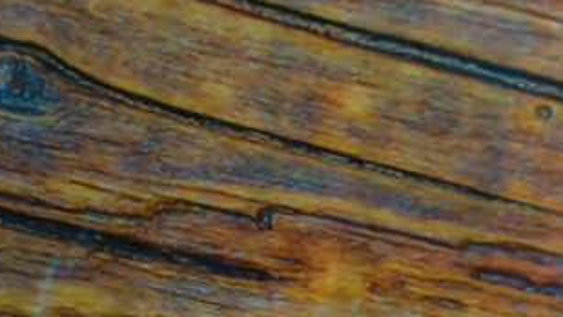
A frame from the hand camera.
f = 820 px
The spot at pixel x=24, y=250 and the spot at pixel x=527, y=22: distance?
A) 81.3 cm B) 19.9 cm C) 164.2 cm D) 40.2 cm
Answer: B
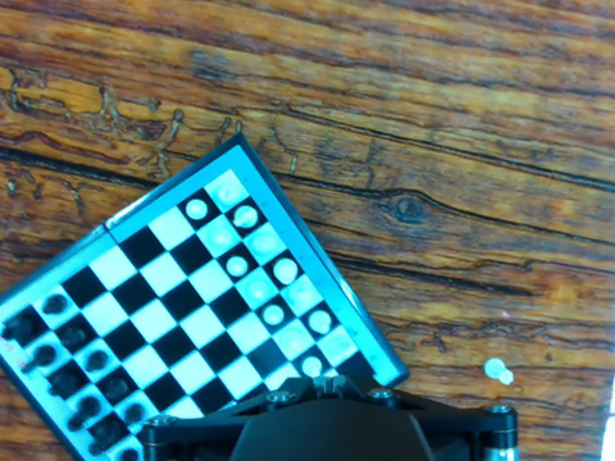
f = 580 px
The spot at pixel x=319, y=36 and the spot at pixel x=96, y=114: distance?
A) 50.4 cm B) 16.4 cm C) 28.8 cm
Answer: B
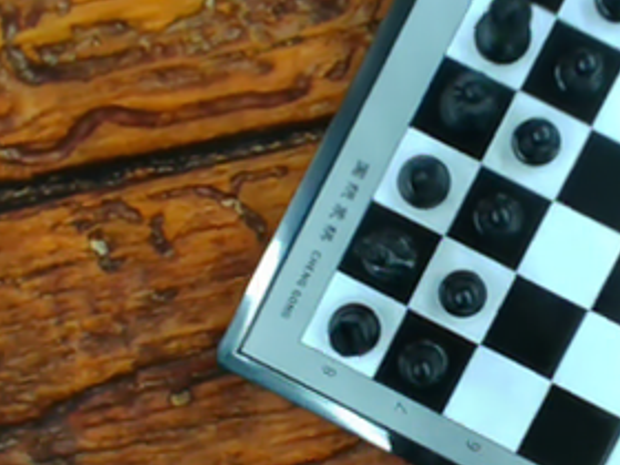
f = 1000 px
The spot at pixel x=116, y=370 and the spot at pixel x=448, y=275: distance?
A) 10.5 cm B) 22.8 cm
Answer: A
